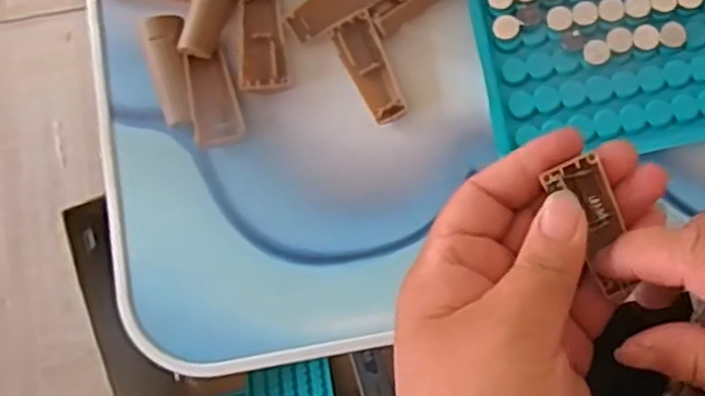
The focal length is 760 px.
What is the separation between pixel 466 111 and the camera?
1.118ft

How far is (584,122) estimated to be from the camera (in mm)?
317

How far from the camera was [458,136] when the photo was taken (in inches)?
13.46

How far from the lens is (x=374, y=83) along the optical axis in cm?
34.8

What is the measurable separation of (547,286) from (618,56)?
134mm

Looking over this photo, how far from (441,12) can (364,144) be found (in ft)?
0.228

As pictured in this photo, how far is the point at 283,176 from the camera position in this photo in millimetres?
357

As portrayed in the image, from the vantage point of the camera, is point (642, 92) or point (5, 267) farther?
point (5, 267)

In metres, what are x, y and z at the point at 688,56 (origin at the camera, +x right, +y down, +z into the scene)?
(0.146, -0.062, 0.310)

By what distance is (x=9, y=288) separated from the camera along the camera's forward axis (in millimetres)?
1005

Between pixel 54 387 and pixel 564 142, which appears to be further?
pixel 54 387

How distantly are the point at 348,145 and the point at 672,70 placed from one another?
0.149 m

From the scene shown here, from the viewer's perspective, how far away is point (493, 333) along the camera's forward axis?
0.737 feet

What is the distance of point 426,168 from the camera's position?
0.346m

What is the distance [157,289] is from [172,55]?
4.18 inches

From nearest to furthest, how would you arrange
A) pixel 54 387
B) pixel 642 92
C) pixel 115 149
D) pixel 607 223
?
pixel 607 223 → pixel 642 92 → pixel 115 149 → pixel 54 387

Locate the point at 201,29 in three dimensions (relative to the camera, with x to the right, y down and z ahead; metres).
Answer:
(-0.065, -0.076, 0.361)

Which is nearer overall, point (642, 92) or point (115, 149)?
point (642, 92)

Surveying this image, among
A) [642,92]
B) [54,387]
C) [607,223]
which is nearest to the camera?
[607,223]

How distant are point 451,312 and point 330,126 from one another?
0.468ft

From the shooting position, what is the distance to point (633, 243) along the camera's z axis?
0.790 ft

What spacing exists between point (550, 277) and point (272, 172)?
0.524 ft

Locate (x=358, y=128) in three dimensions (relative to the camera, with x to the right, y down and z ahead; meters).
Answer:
(0.004, -0.032, 0.354)
